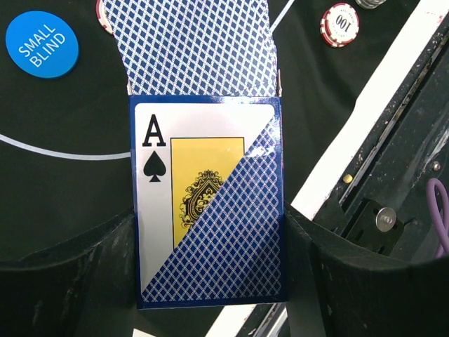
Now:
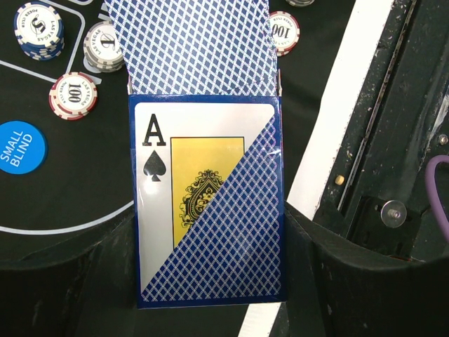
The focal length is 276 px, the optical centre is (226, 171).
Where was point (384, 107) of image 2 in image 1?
[400, 123]
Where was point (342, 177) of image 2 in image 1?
[350, 177]
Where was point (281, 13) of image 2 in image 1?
[348, 7]
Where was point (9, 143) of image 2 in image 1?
[34, 37]
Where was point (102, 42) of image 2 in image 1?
out of view
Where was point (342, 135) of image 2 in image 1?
[364, 138]
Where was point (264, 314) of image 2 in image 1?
hidden
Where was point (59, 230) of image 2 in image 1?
[67, 155]
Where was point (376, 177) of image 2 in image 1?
[379, 183]
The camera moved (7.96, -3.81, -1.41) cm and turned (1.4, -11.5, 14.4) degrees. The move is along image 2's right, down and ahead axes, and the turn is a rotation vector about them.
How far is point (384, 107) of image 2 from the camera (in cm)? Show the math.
Same point in image 1: (400, 123)
Lens distortion: small
With the camera's turn undone = (400, 123) rotated by (-1.4, 11.5, -14.4) degrees = (467, 67)
Shift in x = 467 - 384 = 83 px
Pixels from centre = 467 - 226 = 241 px
Depth = (focal length * move right - pixels from centre * move ahead) / shift = (276 * 7.96 - 241 * (-1.41)) / 83 = (2196.96 - (-339.81)) / 83 = 2536.77 / 83 = 30.6 cm
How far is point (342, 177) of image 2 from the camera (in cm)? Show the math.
Same point in image 1: (350, 177)
Lens distortion: small
With the camera's turn undone = (350, 177) rotated by (-1.4, 11.5, -14.4) degrees = (422, 143)
Shift in x = 422 - 342 = 80 px
Pixels from centre = 422 - 226 = 196 px
Depth = (focal length * move right - pixels from centre * move ahead) / shift = (276 * 7.96 - 196 * (-1.41)) / 80 = (2196.96 - (-276.36)) / 80 = 2473.32 / 80 = 30.9 cm
